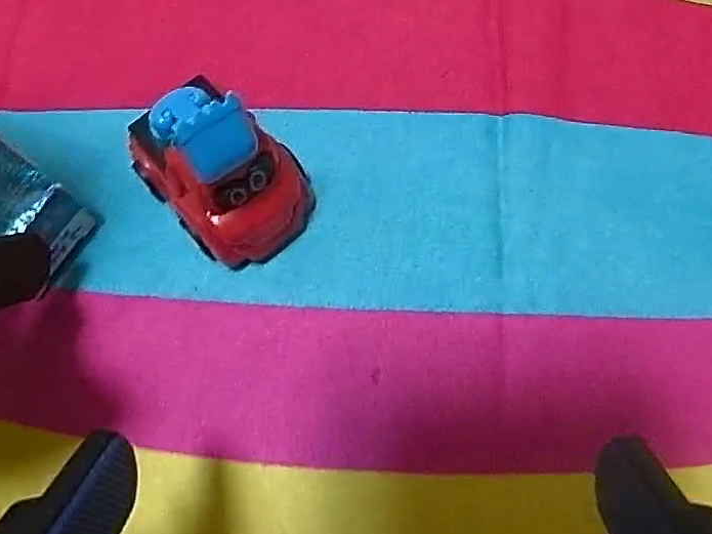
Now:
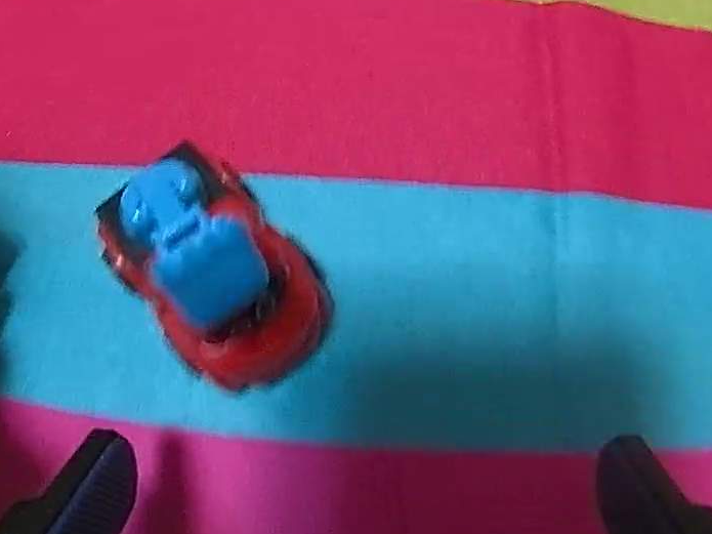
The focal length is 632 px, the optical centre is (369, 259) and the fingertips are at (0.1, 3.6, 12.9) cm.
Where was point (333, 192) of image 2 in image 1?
[320, 120]
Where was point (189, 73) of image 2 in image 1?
[204, 38]
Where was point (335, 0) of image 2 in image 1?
out of view
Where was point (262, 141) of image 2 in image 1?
[263, 85]
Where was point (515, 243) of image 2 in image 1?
[467, 153]
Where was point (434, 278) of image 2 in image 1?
[401, 180]
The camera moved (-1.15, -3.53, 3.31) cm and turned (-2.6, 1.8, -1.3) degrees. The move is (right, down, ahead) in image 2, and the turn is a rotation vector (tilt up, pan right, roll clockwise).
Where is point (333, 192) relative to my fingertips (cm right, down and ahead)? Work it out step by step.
In image 1: (320, 120)
Lens distortion: small
Without the rotation = (320, 120) rotated by (2.6, -1.8, 1.3) degrees = (303, 88)
Parallax in y = 88 - 192 = -104 px
Pixels from centre = 88 - 259 = -171 px
Depth = (focal length × move down - pixels from centre × move ahead) / parallax = (632 × (-3.53) - (-171) × 3.31) / (-104) = (-2230.96 - (-566.01)) / (-104) = -1664.95 / (-104) = 16.0 cm
Right of the camera = (x - centre x) × depth / focal length = (333 - 369) × 16.0 / 632 = -0.9 cm
Down from the camera = (y - centre y) × depth / focal length = (192 - 259) × 16.0 / 632 = -1.7 cm
From the fingertips = (right, down, depth) - fingertips = (-0.9, -1.7, 16.0) - (0.1, 3.6, 12.9) = (-1.0, -5.3, 3.1) cm
Between the fingers? no
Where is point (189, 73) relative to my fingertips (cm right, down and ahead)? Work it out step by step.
In image 1: (204, 38)
Lens distortion: too large to triangulate
Estimated depth ≈ 16.6 cm
Right of the camera ≈ -5.0 cm
Down from the camera ≈ -5.2 cm
From the fingertips = (right, down, depth) - fingertips = (-5.0, -5.2, 16.6) - (0.1, 3.6, 12.9) = (-5.1, -8.8, 3.7) cm
Between the fingers? no
